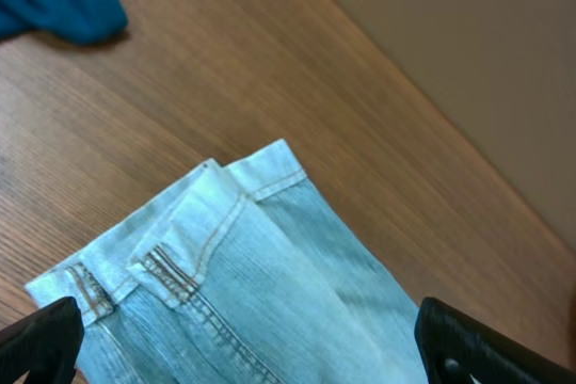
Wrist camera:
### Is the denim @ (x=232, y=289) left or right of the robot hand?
left

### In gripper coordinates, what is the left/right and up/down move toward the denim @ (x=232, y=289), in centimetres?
left by 1.1 and down by 6.6

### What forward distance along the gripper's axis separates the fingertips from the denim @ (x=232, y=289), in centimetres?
8.4

